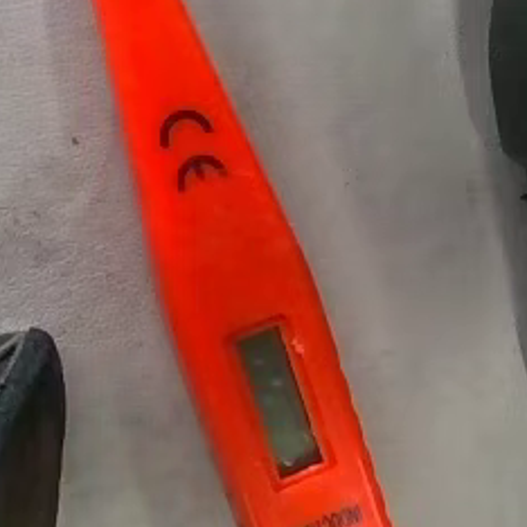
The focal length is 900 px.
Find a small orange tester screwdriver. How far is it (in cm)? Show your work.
Pixel: (237, 280)
Endpoints: (164, 323), (311, 272)
Size in the image = √((311 − 164)² + (323 − 272)²) = 156 px
Physical size ≈ 1.8 cm
Distance from the camera = focal length × physical size ÷ size in the image = 900 × 1.8 ÷ 156 = 10.4 cm
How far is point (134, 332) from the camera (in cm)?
10.5
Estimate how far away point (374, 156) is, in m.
0.115
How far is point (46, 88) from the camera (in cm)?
9.8
